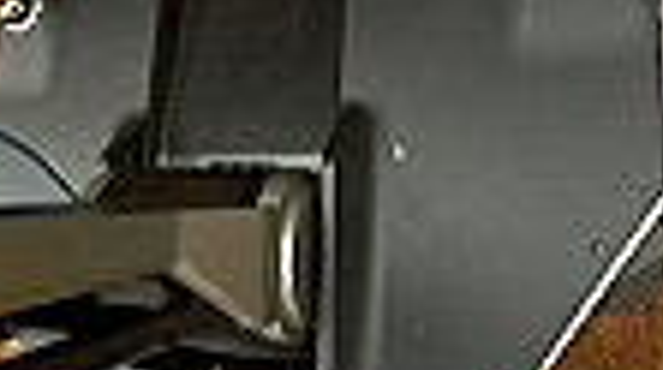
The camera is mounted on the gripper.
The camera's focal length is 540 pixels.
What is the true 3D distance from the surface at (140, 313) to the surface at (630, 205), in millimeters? 314
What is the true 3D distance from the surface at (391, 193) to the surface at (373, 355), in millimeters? 117
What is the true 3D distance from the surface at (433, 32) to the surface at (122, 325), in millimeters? 302
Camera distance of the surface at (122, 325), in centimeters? 26.7
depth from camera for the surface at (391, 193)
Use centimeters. 41.2
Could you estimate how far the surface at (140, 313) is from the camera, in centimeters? 28.1
